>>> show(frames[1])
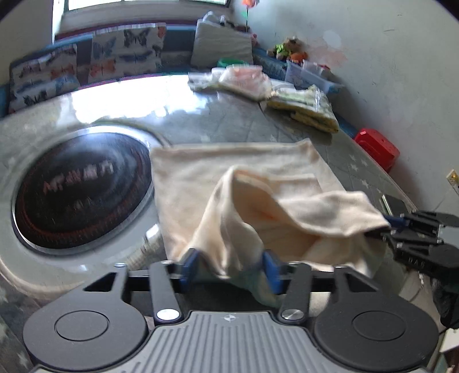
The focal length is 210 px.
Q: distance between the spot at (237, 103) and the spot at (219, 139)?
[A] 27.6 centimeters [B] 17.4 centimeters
[B] 17.4 centimeters
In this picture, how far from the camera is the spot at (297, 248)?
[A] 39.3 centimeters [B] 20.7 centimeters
[B] 20.7 centimeters
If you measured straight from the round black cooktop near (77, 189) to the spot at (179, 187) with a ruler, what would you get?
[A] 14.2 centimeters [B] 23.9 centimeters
[A] 14.2 centimeters
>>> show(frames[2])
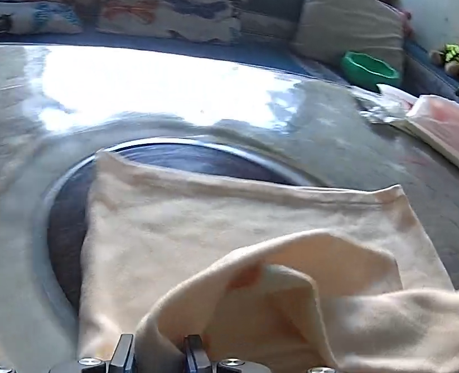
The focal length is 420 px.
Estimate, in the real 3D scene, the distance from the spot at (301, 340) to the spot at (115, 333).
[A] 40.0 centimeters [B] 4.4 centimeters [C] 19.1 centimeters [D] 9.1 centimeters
[D] 9.1 centimeters
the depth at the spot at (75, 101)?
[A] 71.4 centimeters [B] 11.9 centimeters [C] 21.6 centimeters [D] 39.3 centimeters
[D] 39.3 centimeters
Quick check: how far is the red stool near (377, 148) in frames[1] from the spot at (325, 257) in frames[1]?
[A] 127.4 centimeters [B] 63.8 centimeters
[A] 127.4 centimeters
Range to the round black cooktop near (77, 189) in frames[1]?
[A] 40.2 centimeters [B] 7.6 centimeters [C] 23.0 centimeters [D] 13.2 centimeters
[C] 23.0 centimeters
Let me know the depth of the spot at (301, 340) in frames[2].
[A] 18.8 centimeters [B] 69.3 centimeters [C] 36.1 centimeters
[A] 18.8 centimeters
